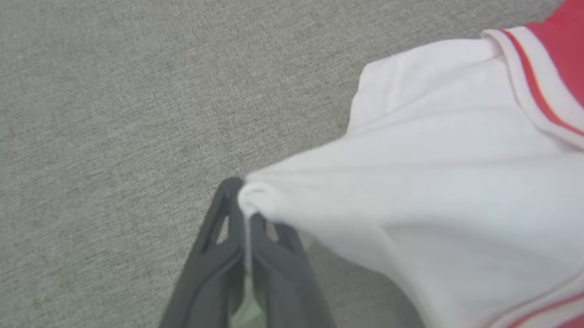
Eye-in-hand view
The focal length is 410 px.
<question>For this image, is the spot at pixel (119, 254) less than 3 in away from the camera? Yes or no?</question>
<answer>No</answer>
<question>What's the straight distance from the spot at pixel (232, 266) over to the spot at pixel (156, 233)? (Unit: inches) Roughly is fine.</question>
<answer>3 in</answer>
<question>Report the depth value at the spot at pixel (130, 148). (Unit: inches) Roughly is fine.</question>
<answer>7 in</answer>
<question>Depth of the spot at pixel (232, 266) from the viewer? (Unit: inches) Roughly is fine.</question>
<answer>3 in</answer>
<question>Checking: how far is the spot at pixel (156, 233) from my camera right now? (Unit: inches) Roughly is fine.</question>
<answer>6 in</answer>
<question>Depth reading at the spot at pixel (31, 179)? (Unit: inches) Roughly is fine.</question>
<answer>7 in</answer>
